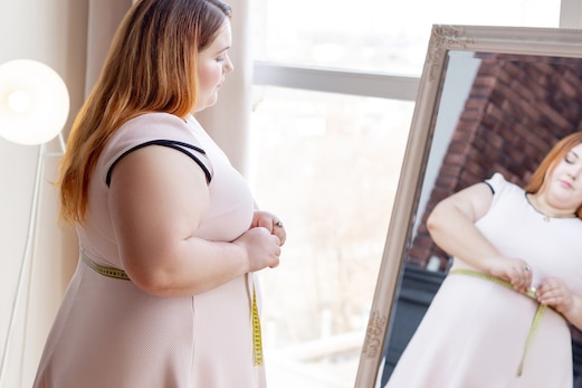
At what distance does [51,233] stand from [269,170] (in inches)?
46.1

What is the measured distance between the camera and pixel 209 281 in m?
1.66

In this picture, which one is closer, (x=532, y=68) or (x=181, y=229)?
(x=181, y=229)

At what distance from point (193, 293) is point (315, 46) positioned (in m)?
1.71

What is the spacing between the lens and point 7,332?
3.14 metres

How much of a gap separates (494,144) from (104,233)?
836 millimetres

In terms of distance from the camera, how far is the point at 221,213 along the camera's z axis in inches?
67.6

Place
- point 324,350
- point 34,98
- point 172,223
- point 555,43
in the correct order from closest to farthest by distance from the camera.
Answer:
point 172,223, point 555,43, point 34,98, point 324,350

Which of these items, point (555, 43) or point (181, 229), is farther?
point (555, 43)

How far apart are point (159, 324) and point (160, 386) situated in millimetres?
118

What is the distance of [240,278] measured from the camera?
5.97 ft

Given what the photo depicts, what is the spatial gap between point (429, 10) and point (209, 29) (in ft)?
3.82

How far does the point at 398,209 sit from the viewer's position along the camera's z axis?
2002 millimetres

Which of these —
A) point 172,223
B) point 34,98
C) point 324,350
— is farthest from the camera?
point 324,350

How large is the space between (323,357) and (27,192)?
167 cm

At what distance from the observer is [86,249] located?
1.81 meters

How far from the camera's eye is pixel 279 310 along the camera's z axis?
4.23m

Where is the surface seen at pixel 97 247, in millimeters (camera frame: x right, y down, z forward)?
(-379, 105, 1743)

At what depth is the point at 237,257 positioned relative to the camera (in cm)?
171

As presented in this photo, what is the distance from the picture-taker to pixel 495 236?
1848 millimetres

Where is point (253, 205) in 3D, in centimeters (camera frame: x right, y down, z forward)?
(-8, 2, 182)

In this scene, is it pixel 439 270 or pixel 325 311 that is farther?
pixel 325 311

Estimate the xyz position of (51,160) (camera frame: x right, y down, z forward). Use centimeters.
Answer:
(-86, -12, 320)
